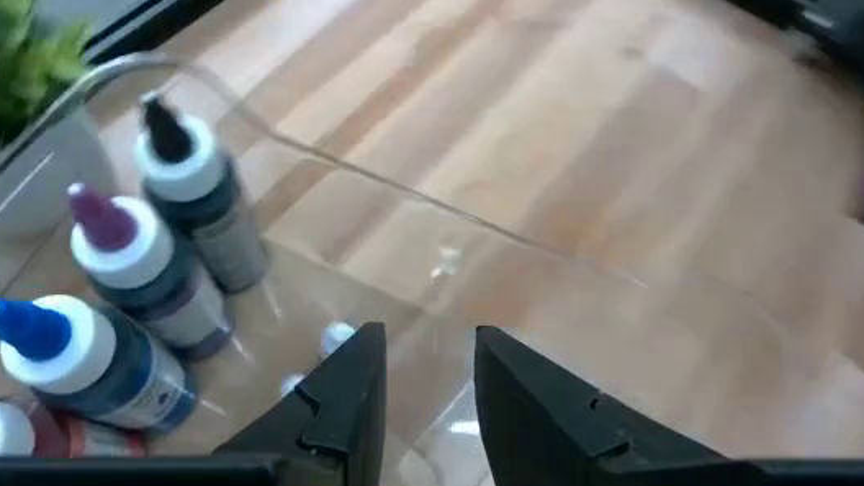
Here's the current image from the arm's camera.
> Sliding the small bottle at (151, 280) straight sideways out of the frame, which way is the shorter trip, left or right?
Left.
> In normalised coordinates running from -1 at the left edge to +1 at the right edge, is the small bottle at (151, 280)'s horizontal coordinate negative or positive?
Negative.
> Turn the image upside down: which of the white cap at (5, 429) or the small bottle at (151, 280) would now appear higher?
The white cap.
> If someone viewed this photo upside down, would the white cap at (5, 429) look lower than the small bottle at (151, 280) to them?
No.
